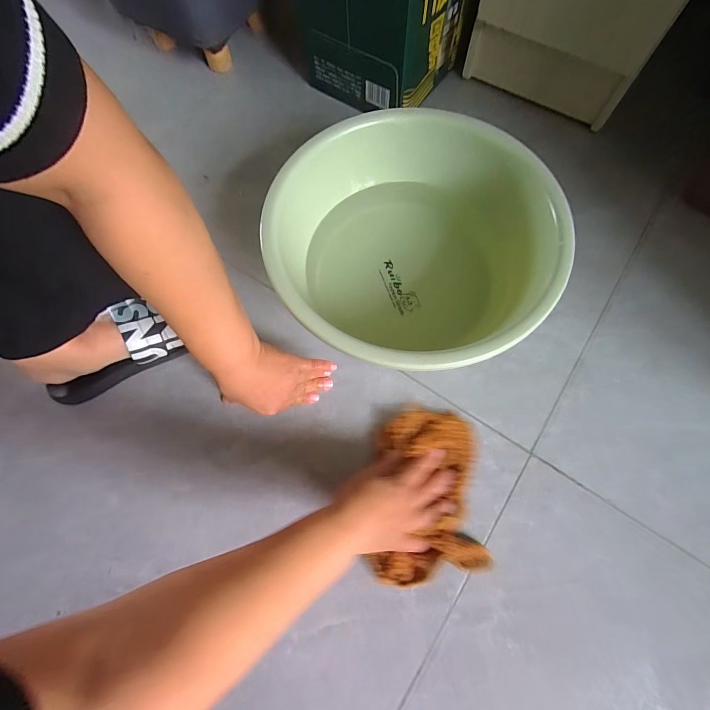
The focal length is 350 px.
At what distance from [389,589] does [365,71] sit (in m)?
0.777

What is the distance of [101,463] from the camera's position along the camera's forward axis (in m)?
0.458

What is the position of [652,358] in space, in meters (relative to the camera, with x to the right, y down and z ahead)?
(0.416, 0.005, 0.488)

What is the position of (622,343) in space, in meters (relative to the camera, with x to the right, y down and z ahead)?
(0.382, -0.016, 0.497)

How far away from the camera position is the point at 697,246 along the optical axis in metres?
0.543

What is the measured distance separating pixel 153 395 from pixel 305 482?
246mm

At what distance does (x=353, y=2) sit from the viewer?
59.0 cm

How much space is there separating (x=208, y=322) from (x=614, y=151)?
0.723 m

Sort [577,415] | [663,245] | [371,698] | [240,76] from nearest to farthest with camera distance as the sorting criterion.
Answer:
[371,698] → [577,415] → [663,245] → [240,76]

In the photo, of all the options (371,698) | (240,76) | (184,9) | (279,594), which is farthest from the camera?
(240,76)

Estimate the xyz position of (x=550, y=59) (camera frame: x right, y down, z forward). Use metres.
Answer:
(0.331, -0.500, 0.590)

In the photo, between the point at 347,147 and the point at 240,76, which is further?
the point at 240,76

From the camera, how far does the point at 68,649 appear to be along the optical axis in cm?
18.9

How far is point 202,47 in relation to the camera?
2.275ft

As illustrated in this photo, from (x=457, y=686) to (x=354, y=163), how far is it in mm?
647

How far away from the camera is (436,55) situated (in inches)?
24.39

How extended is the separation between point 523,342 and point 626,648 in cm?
36.3

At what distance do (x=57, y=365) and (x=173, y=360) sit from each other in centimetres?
12.5

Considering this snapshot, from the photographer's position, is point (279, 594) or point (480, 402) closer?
point (279, 594)

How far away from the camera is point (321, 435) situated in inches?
17.98

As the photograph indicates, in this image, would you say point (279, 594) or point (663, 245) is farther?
point (663, 245)

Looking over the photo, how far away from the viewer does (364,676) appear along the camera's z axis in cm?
38.3

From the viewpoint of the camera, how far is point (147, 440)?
46.7 cm
